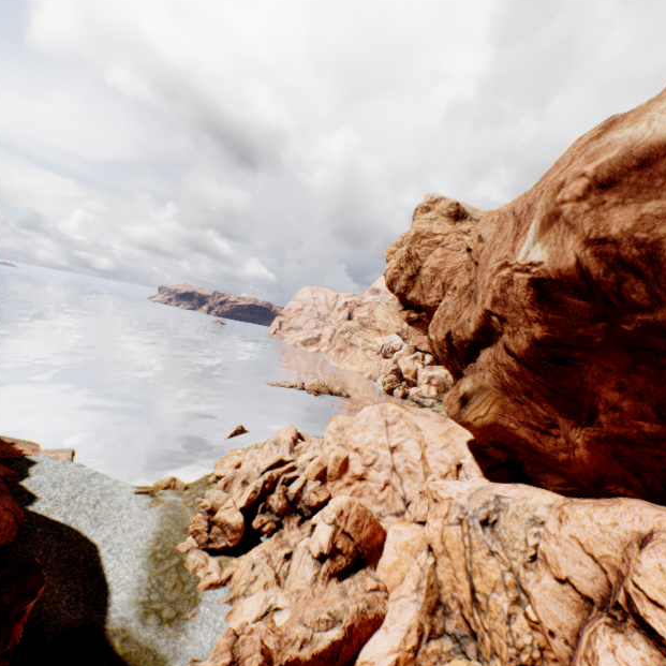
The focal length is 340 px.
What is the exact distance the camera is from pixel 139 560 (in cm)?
1906

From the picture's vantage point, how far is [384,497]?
76.8 feet

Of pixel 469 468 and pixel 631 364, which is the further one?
pixel 469 468

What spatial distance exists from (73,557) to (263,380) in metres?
53.9

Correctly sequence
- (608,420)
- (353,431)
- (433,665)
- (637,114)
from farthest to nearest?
(353,431) → (433,665) → (608,420) → (637,114)

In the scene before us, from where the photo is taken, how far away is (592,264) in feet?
34.1

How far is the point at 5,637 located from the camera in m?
11.2

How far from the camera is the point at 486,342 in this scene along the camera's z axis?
52.3ft

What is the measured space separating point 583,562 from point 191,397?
50.1 metres

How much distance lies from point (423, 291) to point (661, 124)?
42296 mm

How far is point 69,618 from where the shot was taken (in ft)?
46.2

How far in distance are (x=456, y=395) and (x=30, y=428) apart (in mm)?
39270

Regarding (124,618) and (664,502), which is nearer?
(664,502)

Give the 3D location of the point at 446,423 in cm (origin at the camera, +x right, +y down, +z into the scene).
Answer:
(789, 627, 2370)

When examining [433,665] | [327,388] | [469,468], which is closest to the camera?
[433,665]

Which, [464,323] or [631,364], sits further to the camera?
[464,323]

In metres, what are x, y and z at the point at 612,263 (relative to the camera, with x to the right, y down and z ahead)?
(8.27, -2.05, 10.09)

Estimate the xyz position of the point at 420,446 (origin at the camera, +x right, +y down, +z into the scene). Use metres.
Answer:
(5.82, 7.54, 22.59)

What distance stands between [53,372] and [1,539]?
42.2 meters

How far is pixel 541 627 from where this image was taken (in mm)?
12493

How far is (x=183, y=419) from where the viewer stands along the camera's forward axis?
141 feet

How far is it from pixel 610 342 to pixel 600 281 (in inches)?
86.8

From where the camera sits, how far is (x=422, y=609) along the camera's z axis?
16.3 m
